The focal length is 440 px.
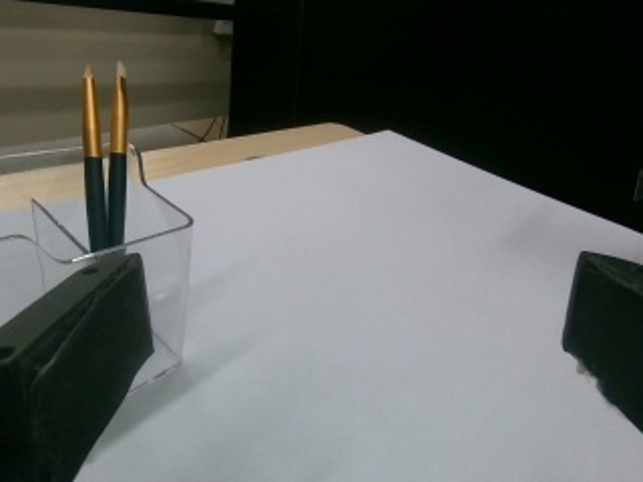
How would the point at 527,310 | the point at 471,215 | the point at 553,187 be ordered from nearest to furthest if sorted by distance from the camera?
the point at 527,310 → the point at 471,215 → the point at 553,187

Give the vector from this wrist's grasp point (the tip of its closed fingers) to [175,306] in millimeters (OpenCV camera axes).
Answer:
(-75, 23, 88)

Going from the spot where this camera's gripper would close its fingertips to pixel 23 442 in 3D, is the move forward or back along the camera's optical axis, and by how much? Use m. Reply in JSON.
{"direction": "back", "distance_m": 0.058}

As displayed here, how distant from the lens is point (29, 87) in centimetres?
128.9

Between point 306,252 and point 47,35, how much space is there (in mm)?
1366

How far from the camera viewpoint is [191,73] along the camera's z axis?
175.3 centimetres

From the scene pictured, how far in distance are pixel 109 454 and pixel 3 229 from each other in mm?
105

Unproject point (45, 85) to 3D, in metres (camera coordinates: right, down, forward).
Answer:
(-0.856, -0.483, 1.325)

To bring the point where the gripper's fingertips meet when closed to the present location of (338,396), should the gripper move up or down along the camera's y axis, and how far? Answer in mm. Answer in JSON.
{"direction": "down", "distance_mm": 75}

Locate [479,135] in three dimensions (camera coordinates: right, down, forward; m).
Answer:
(0.429, -0.288, 1.192)

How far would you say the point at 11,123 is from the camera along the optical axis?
129.3 centimetres

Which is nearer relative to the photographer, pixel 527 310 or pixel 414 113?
pixel 527 310

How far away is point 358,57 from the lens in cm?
139.7

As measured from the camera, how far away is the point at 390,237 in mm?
396

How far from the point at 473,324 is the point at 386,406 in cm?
11.1

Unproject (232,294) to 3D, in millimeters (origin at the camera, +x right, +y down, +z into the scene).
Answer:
(-58, 35, 284)

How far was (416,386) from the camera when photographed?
0.820ft

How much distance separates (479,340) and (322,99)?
4.460 ft

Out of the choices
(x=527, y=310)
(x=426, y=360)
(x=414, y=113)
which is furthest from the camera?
(x=414, y=113)

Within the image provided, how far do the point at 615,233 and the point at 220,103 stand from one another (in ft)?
5.795

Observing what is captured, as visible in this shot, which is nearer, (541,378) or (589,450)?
(589,450)

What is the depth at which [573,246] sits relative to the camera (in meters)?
0.458

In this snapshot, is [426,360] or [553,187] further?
[553,187]

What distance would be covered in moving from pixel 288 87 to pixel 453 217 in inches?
49.75

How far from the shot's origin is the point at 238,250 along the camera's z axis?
12.93 inches

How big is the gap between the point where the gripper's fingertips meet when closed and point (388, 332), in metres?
0.183

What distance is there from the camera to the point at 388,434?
0.218 m
